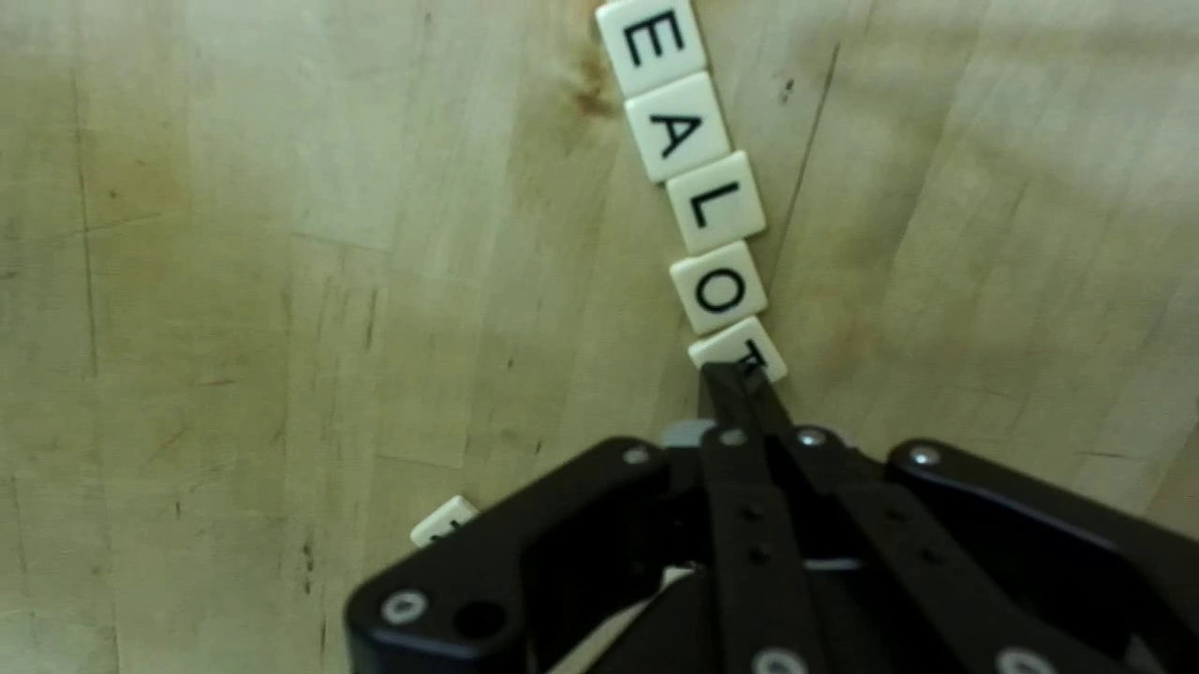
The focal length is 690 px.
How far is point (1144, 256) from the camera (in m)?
0.16
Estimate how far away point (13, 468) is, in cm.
18.2
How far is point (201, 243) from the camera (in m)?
0.16
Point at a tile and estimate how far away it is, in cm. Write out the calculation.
Location: (676, 123)
Edge pixels: (636, 143), (719, 111)
Size in the image = √((719 - 636)² + (143 - 111)²) = 89 px
Real size ≈ 1.9 cm
Distance = focal length · real size / size in the image = 690 · 1.9 / 89 = 14.7 cm
